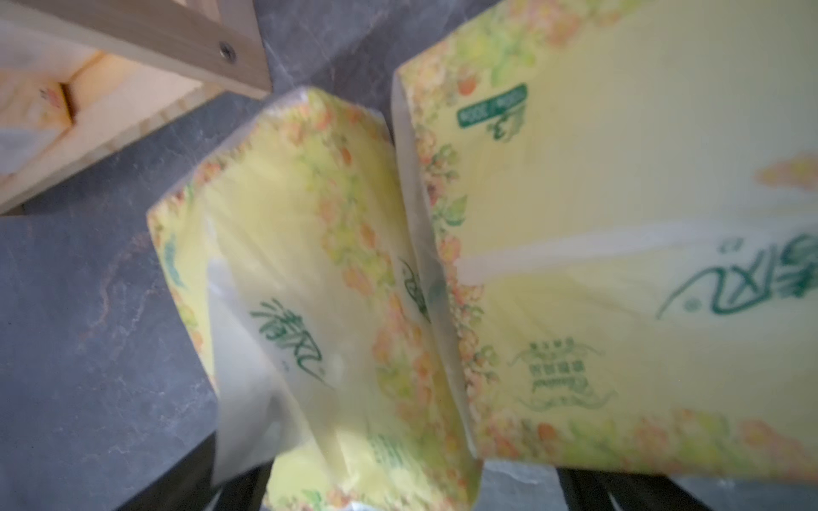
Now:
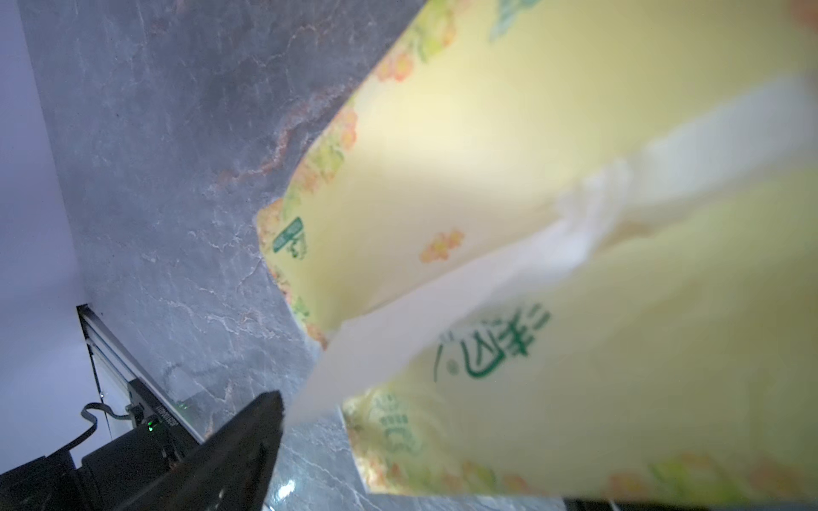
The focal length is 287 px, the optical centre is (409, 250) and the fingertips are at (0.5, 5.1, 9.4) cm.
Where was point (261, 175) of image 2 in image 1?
[103, 322]
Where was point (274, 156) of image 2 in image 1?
[104, 307]
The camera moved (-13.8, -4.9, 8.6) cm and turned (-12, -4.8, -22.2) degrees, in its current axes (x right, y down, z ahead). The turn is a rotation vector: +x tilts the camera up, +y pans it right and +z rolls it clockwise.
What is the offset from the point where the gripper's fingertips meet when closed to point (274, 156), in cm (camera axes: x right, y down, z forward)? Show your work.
Match in image 1: (104, 307)
Lens distortion: small
Without the rotation = (104, 307) rotated by (12, 4.8, 22.2) degrees = (157, 138)
Shift in x = 157 - 274 = -117 px
Pixels from centre = 157 - 409 = -252 px
Depth = (focal length * move right - pixels from centre * move ahead) / shift = (287 * (-13.8) - (-252) * 8.6) / (-117) = (-3960.6 - (-2167.2)) / (-117) = -1793.4 / (-117) = 15.3 cm
Right of the camera ≈ -7.2 cm
Down from the camera ≈ -4.7 cm
Offset = (right, down, depth) - fingertips = (-7.2, -4.7, 15.3) - (0.5, 5.1, 9.4) = (-7.7, -9.8, 5.9) cm
If I closed now, would that point be between the fingertips? no
